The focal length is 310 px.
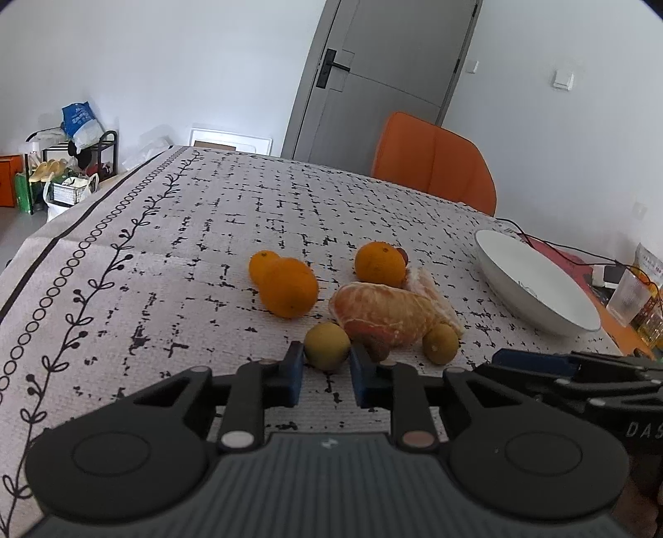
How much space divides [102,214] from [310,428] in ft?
0.835

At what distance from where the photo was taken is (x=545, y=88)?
0.879 meters

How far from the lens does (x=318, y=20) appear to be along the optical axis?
120.0cm

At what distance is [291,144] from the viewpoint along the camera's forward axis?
159.7 centimetres

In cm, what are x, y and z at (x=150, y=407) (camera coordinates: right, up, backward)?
(-4.6, -3.3, -6.4)

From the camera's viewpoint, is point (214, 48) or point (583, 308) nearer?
point (583, 308)

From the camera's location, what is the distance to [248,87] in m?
1.371

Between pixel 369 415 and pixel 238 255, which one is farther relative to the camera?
pixel 238 255

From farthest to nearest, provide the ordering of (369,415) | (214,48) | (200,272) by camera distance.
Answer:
(214,48), (200,272), (369,415)

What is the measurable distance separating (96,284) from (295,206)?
22.7 centimetres

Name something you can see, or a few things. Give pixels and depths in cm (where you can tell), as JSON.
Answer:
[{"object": "orange chair", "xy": [435, 162], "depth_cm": 85.5}, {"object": "plastic cup", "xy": [628, 296]}, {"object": "patterned tablecloth", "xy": [166, 248], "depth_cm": 21.2}, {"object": "peeled citrus", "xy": [385, 315], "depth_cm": 18.6}]

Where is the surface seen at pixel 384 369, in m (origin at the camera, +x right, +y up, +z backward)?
(0.019, -0.032, -0.103)

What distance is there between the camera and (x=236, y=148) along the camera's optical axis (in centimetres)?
153.9

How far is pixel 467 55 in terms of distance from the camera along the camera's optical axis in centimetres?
136.3

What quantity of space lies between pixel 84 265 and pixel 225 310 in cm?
11.4

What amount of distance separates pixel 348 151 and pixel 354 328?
1.679 metres

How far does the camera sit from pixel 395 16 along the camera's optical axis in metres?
1.221

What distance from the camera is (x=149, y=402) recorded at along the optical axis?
0.071 m
